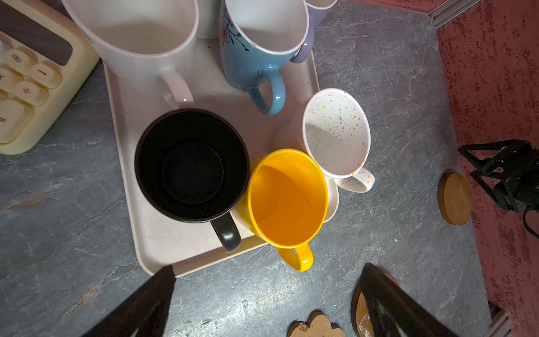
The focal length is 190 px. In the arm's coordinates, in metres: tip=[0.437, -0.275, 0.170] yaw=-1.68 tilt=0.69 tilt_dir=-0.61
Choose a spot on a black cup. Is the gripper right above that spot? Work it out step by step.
Black cup: pixel (191, 157)
Where the gripper would land: (232, 241)
Gap right in the image: about -0.036 m
Gap up in the image: about 0.079 m
Image right, in the arm's axes = (cos(yaw), sin(yaw)) = (cos(-1.68), sin(-1.68)) = (-0.109, -0.994)
Image up, in the arm's axes = (-sin(yaw), cos(yaw)) = (0.994, -0.109)
Move = gap right * image right + gap up * image up = -0.036 * (-0.109, -0.994) + 0.079 * (0.994, -0.109) = (0.082, 0.027) m
Target = tip + move = (0.437, -0.275) + (0.082, 0.027) = (0.519, -0.248) m
Length of the move = sqrt(0.082^2 + 0.027^2) = 0.086 m
Lined up (within 0.02 m)? 0.086 >= 0.02, so no
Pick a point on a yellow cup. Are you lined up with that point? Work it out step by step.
Yellow cup: pixel (296, 211)
Where the gripper would land: (232, 241)
Gap right in the image: about 0.073 m
Gap up in the image: about 0.019 m
Image right, in the arm's axes = (cos(yaw), sin(yaw)) = (cos(-1.68), sin(-1.68)) = (-0.109, -0.994)
Image up, in the arm's axes = (-sin(yaw), cos(yaw)) = (0.994, -0.109)
Move = gap right * image right + gap up * image up = 0.073 * (-0.109, -0.994) + 0.019 * (0.994, -0.109) = (0.011, -0.075) m
Target = tip + move = (0.437, -0.275) + (0.011, -0.075) = (0.448, -0.350) m
Length of the move = sqrt(0.011^2 + (-0.075)^2) = 0.076 m
Lined up (within 0.02 m)? 0.076 >= 0.02, so no
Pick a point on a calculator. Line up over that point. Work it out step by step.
Calculator: pixel (49, 59)
Where the gripper would land: (232, 241)
Gap right in the image: about -0.162 m
Gap up in the image: about 0.155 m
Image right, in the arm's axes = (cos(yaw), sin(yaw)) = (cos(-1.68), sin(-1.68)) = (-0.109, -0.994)
Image up, in the arm's axes = (-sin(yaw), cos(yaw)) = (0.994, -0.109)
Move = gap right * image right + gap up * image up = -0.162 * (-0.109, -0.994) + 0.155 * (0.994, -0.109) = (0.172, 0.144) m
Target = tip + move = (0.437, -0.275) + (0.172, 0.144) = (0.609, -0.131) m
Length of the move = sqrt(0.172^2 + 0.144^2) = 0.224 m
Lined up before the move (within 0.02 m)? 0.224 >= 0.02, so no
